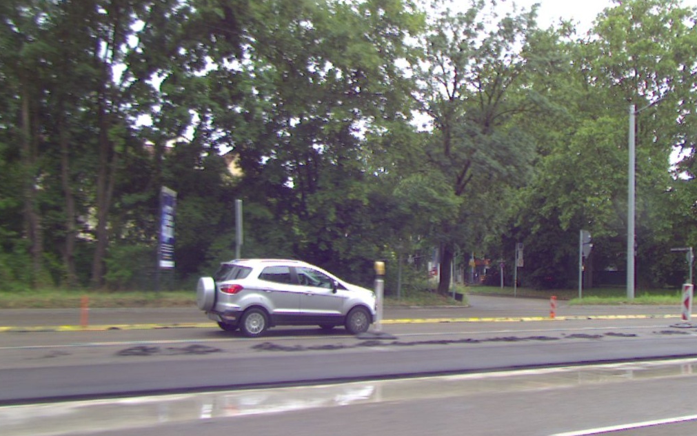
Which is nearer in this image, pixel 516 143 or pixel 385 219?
pixel 385 219

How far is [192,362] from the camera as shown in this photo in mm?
9752

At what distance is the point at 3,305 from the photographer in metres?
19.5

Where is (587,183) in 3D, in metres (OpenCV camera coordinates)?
(16.10, -2.16, 45.52)

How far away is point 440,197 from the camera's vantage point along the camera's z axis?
2783 centimetres

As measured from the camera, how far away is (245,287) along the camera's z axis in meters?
14.2

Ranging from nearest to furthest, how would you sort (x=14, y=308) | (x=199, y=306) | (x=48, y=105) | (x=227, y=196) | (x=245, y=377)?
1. (x=245, y=377)
2. (x=199, y=306)
3. (x=14, y=308)
4. (x=48, y=105)
5. (x=227, y=196)

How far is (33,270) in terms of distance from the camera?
75.0 feet

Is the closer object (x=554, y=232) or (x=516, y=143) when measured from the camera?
(x=516, y=143)

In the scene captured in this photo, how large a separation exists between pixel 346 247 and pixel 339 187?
415 centimetres

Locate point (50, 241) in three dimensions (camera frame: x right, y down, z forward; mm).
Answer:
(-11229, 869, 25963)

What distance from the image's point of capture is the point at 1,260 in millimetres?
22369

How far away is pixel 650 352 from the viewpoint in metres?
12.8

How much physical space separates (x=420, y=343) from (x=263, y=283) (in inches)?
143

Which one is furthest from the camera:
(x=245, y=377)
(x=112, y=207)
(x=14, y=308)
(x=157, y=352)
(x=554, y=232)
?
(x=554, y=232)

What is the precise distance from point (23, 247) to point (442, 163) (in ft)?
56.8

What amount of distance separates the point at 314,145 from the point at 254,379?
21.5 m

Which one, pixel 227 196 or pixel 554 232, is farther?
pixel 554 232

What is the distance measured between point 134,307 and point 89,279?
4.08 metres

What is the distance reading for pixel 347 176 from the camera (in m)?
26.7

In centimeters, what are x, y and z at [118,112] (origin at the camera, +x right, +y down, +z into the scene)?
(-963, -420, 2926)

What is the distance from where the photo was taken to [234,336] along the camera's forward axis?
13487 millimetres

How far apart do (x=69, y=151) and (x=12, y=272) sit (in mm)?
5034
